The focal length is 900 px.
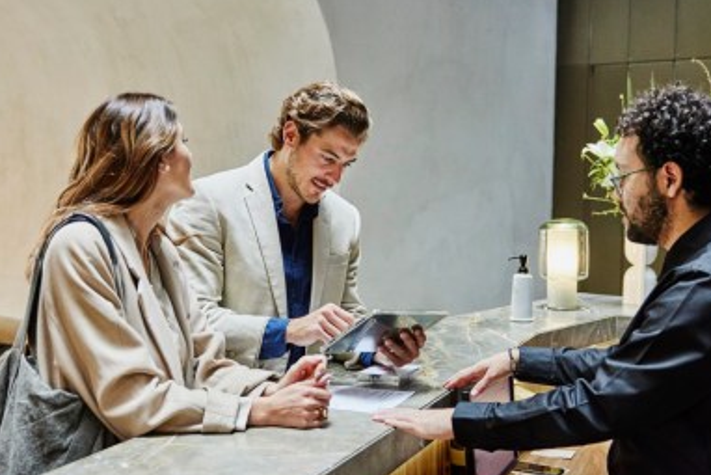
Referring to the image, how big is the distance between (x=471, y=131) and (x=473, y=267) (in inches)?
34.3

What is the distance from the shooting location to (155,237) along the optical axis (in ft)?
6.04

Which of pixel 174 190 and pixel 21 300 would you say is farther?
pixel 21 300

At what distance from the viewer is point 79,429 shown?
1.56 m

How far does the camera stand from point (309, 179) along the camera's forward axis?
2.41 m

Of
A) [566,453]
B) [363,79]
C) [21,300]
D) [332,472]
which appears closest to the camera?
[332,472]

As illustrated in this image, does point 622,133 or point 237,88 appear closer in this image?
point 622,133

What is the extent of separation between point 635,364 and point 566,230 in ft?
8.04

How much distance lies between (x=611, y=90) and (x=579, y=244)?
284cm

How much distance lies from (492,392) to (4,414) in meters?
1.19

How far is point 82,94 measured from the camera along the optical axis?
5922 mm

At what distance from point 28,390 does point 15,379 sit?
0.07 m

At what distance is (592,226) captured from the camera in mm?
6610

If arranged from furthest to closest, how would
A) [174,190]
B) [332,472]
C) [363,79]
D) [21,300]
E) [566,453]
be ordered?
1. [21,300]
2. [363,79]
3. [566,453]
4. [174,190]
5. [332,472]

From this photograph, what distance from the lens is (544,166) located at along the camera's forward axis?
6.59m

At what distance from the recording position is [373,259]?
497 centimetres

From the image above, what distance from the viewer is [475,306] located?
19.5 feet

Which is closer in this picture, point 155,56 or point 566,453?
point 566,453

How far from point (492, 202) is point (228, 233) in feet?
12.6

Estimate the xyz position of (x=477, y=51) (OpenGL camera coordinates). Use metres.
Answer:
(0.77, 1.18, -5.75)

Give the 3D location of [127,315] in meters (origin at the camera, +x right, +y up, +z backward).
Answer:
(-0.42, -0.14, -1.62)

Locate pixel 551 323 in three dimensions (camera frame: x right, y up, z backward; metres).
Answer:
(0.76, -0.33, -3.51)

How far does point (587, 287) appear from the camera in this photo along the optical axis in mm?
6600
